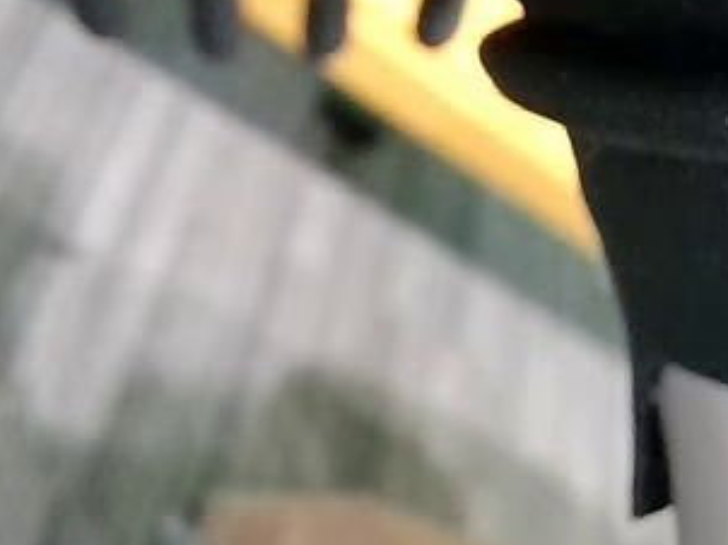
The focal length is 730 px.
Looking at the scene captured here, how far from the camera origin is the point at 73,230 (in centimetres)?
46.6

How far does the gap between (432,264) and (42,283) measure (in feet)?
1.180

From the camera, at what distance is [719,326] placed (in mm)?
82

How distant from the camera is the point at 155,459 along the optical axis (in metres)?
0.475

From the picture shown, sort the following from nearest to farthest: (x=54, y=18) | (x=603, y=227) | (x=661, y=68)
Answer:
1. (x=661, y=68)
2. (x=603, y=227)
3. (x=54, y=18)

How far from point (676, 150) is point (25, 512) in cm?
44.2

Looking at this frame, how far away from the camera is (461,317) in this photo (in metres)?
0.692

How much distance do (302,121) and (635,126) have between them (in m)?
0.570

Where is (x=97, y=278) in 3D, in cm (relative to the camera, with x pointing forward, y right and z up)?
(47.2, -18.0, -0.5)

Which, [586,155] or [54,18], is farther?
[54,18]

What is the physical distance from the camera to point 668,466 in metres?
0.099

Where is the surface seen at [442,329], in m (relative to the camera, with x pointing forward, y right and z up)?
(0.675, 0.066, -0.048)

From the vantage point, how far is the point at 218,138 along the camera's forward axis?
559 millimetres

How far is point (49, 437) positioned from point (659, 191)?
43.3cm

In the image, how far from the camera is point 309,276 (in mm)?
591

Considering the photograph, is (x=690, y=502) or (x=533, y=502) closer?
(x=690, y=502)

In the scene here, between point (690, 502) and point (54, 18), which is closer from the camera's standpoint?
point (690, 502)

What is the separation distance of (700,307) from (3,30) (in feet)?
1.647

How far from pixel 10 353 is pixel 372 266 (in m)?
0.312

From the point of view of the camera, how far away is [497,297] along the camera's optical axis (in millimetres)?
731

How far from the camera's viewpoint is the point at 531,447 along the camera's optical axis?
71.0 cm

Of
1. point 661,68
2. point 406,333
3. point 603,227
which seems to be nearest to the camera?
point 661,68

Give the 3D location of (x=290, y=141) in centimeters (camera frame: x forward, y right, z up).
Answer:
(60.7, -6.3, 11.3)
